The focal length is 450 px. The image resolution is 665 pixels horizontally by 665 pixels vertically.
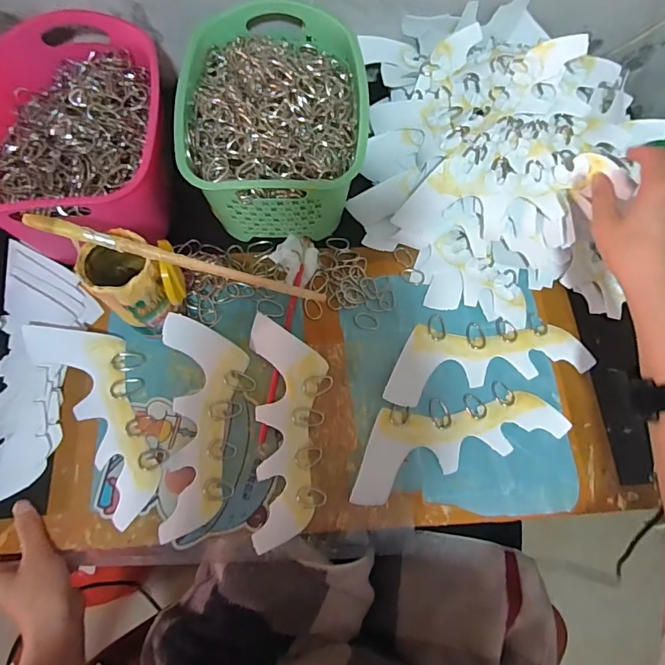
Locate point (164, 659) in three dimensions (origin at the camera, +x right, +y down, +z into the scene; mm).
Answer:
(-174, 339, 464)

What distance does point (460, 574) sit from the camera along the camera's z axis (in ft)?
1.65

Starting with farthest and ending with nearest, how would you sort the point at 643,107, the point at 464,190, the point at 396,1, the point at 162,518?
1. the point at 643,107
2. the point at 396,1
3. the point at 464,190
4. the point at 162,518

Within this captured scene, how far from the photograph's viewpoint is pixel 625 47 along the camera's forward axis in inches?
24.83

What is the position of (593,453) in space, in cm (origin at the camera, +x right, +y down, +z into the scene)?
(27.5, 12.7, 47.1)

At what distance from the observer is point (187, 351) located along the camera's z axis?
0.49 meters

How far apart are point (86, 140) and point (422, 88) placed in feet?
1.31

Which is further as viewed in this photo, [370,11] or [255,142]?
[370,11]

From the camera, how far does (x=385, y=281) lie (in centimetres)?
53.5

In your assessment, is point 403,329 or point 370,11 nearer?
point 403,329

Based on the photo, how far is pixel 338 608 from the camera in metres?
0.47

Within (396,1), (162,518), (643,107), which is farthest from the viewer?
(643,107)

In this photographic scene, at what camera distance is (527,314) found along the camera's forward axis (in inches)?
20.62

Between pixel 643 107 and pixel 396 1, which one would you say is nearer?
pixel 396 1

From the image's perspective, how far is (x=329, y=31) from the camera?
546mm

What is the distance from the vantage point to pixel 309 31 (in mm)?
551

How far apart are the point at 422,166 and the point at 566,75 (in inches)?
7.58

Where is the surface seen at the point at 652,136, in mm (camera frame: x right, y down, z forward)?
(367, -225, 514)

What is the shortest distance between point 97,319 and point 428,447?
39.6 cm

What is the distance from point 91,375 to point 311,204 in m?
0.30

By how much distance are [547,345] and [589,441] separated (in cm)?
10.9

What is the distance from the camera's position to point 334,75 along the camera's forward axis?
512 millimetres

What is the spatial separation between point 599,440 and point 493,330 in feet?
0.52
